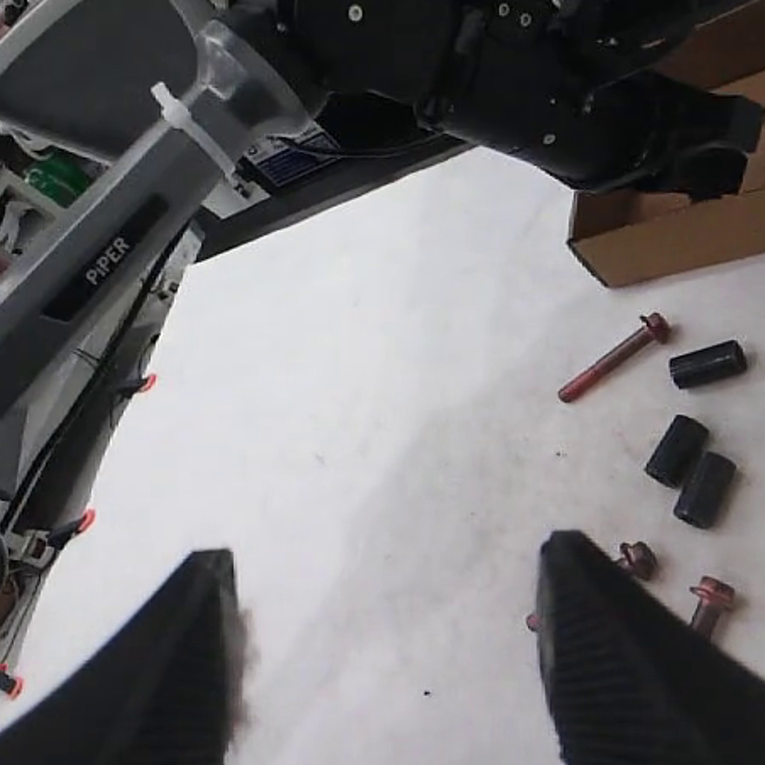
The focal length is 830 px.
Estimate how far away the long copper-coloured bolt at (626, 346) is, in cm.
47.1
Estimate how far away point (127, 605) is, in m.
0.696
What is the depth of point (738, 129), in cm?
38.7
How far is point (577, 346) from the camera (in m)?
0.508
